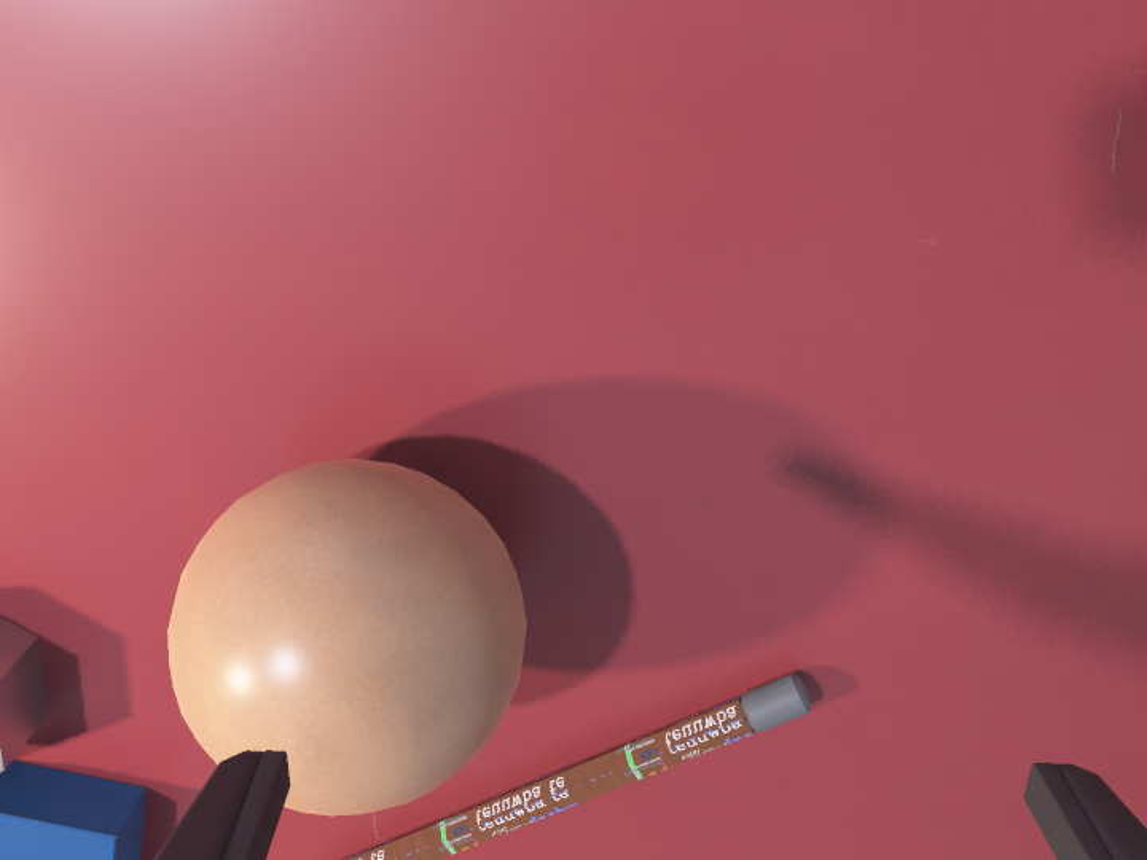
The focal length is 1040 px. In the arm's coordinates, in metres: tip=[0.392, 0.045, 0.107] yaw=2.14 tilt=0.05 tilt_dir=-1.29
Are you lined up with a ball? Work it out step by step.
Ball: at (349, 633)
Going straight down, the gripper lands at: (639, 340)
Error right in the image ≈ -0.047 m
Error up in the image ≈ -0.032 m
Image right, in the arm's axes = (cos(yaw), sin(yaw)) = (cos(2.14), sin(2.14)) = (-0.539, 0.842)
Image up, in the arm's axes = (-sin(yaw), cos(yaw)) = (-0.842, -0.539)
Move = error right × image right + error up × image up = -0.047 × (-0.539, 0.842) + (-0.032) × (-0.842, -0.539) = (0.052, -0.022) m
Target = tip + move = (0.392, 0.045) + (0.052, -0.022) = (0.444, 0.023) m
Distance to move = √(0.052² + (-0.022)²) = 0.056 m
Lined up (within 0.02 m)? 0.056 ≥ 0.02, so no
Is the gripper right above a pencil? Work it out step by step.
Pencil: at (602, 773)
Going straight down, the gripper lands at: (639, 340)
Error right in the image ≈ -0.003 m
Error up in the image ≈ -0.104 m
Image right, in the arm's axes = (cos(yaw), sin(yaw)) = (cos(2.14), sin(2.14)) = (-0.539, 0.842)
Image up, in the arm's axes = (-sin(yaw), cos(yaw)) = (-0.842, -0.539)
Move = error right × image right + error up × image up = -0.003 × (-0.539, 0.842) + (-0.104) × (-0.842, -0.539) = (0.089, 0.054) m
Target = tip + move = (0.392, 0.045) + (0.089, 0.054) = (0.481, 0.099) m
Distance to move = √(0.089² + 0.054²) = 0.104 m
Lined up (within 0.02 m)? 0.104 ≥ 0.02, so no
